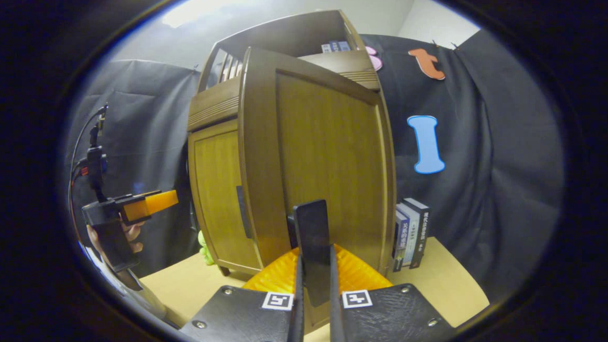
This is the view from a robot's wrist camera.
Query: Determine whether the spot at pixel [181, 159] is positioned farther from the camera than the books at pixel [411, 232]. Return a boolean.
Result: True
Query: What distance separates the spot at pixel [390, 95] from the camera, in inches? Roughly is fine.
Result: I'd say 25 inches.
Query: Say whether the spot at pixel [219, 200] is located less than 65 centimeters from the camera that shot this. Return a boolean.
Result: True
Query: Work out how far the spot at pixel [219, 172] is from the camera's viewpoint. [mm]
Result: Maybe 396 millimeters.
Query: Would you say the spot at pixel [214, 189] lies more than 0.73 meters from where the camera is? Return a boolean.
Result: False
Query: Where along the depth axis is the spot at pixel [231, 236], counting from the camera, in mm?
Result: Roughly 400 millimeters from the viewpoint.
